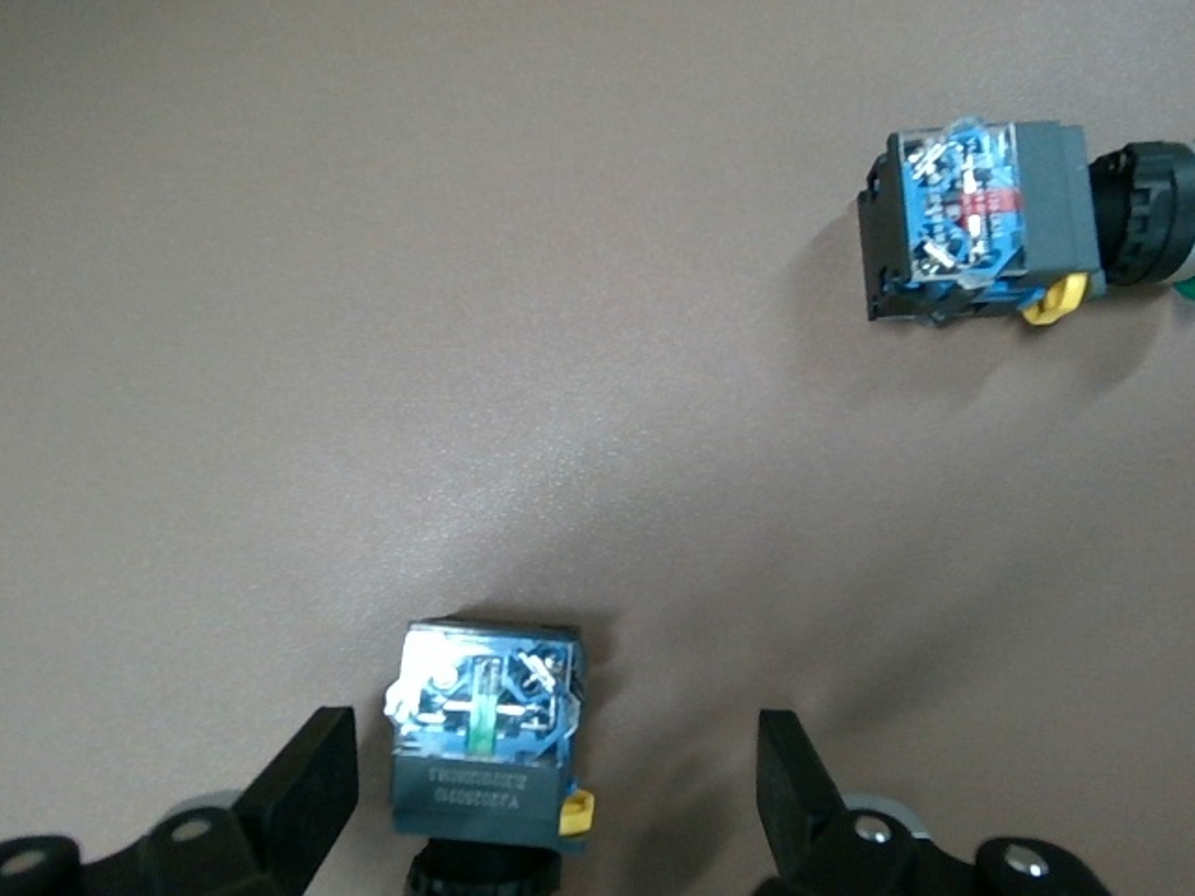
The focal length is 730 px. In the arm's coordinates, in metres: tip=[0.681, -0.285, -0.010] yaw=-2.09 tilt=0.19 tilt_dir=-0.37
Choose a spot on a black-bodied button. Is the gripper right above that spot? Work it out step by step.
Black-bodied button: pixel (488, 740)
Spot straight below the gripper: (557, 729)
Offset right in the image ≈ -0.010 m
Offset up in the image ≈ 0.007 m
Image right, in the arm's axes = (cos(yaw), sin(yaw)) = (cos(-2.09), sin(-2.09)) = (-0.496, -0.868)
Image up, in the arm's axes = (-sin(yaw), cos(yaw)) = (0.868, -0.496)
Move = offset right * image right + offset up * image up = -0.010 * (-0.496, -0.868) + 0.007 * (0.868, -0.496) = (0.011, 0.005) m
Target = tip + move = (0.681, -0.285) + (0.011, 0.005) = (0.692, -0.280) m
Length of the move = sqrt(0.011^2 + 0.005^2) = 0.012 m
Lined up (within 0.02 m)? 0.012 < 0.02, so yes
